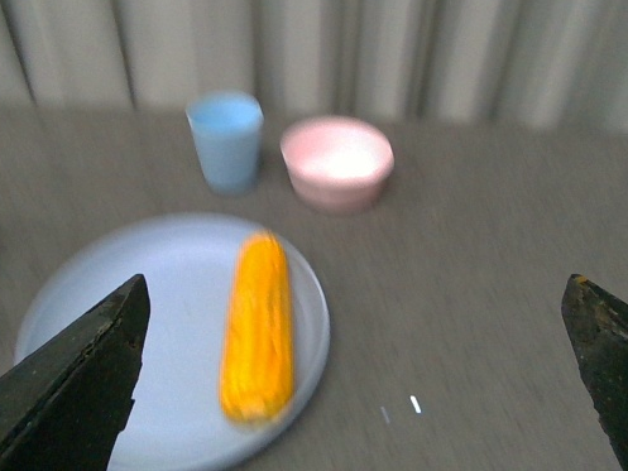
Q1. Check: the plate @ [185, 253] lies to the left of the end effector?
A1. Yes.

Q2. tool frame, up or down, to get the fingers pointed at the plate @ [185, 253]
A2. Down.

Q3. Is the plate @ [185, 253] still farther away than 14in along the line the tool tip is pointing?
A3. No.

